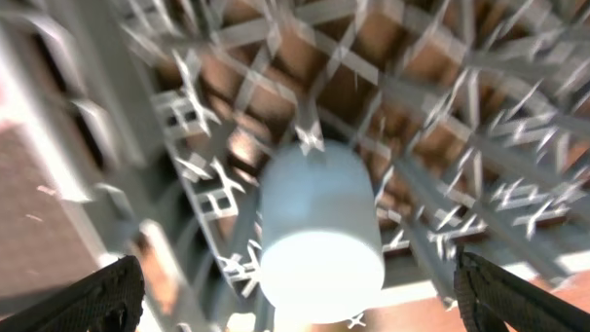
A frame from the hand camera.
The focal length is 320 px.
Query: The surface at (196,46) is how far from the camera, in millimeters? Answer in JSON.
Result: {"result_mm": 193}
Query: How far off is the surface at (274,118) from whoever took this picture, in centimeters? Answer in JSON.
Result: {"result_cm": 21.9}
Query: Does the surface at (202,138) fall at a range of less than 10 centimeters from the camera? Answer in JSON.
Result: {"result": false}
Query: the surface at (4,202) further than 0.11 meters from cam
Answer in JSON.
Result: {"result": true}
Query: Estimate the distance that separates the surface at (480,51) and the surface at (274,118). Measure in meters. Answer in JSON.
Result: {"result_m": 0.135}
